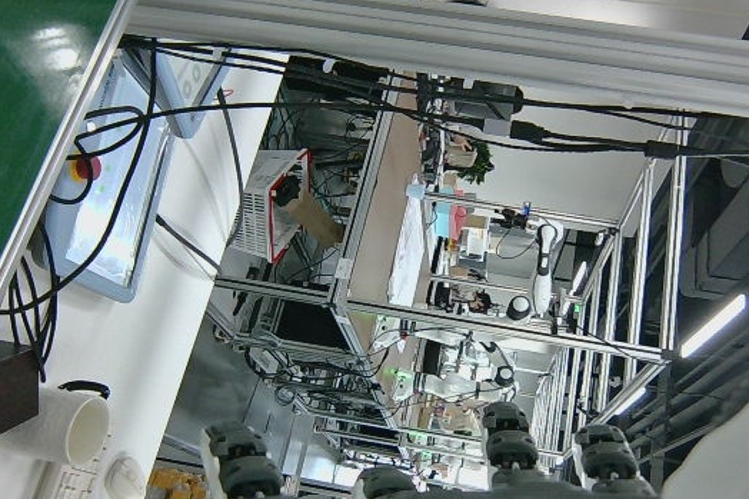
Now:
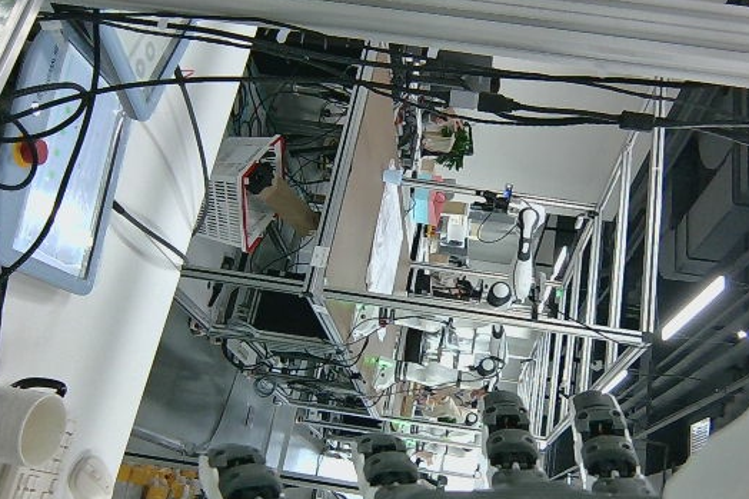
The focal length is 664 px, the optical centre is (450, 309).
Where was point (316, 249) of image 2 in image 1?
[341, 261]
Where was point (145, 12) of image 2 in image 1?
[202, 42]
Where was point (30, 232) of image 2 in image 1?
[82, 243]
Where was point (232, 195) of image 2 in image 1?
[259, 206]
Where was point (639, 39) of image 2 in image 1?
[663, 73]
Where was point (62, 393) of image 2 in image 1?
[105, 396]
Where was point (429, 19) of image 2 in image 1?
[465, 52]
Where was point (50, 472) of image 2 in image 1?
[90, 472]
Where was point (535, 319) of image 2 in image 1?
[553, 334]
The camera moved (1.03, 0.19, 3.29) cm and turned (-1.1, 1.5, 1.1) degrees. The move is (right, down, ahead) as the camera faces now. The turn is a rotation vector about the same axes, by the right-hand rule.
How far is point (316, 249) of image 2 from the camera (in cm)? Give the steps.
In image 1: (341, 261)
Lens distortion: small
Without the rotation = (341, 261) rotated by (1.1, -1.5, -1.1) degrees = (322, 250)
Parallax in x = 322 - 316 = 6 px, too small to triangulate
Depth ≈ 227.5 cm
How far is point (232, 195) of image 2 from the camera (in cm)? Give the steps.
In image 1: (259, 206)
Lens distortion: small
Without the rotation = (259, 206) rotated by (1.1, -1.5, -1.1) degrees = (237, 196)
Parallax in x = 237 - 232 = 5 px, too small to triangulate
Depth ≈ 254.6 cm
